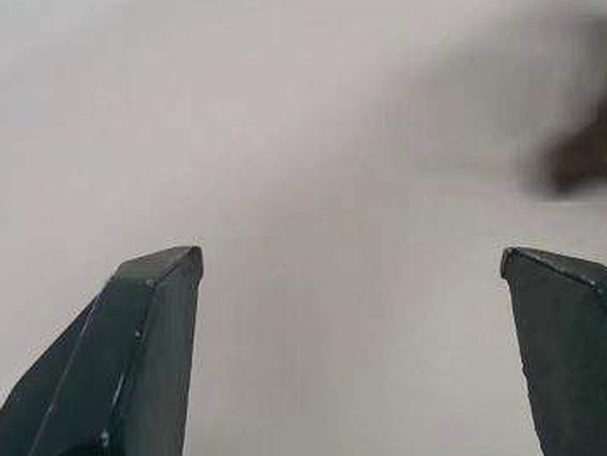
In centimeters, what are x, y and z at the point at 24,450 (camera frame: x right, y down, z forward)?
(-2.5, 2.0, 6.1)

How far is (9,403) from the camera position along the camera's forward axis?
65 mm

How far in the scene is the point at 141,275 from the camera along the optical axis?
8.0 centimetres

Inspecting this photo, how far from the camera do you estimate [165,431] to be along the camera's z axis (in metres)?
0.075

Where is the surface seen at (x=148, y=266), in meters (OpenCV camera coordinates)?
(-0.019, 0.005, 0.084)

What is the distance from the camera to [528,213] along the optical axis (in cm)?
30.0

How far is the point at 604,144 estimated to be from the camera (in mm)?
311

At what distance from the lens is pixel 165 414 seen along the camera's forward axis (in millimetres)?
75

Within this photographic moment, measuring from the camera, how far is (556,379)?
0.282 ft

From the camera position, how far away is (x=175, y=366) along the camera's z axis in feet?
0.265

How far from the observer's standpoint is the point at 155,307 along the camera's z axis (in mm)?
75
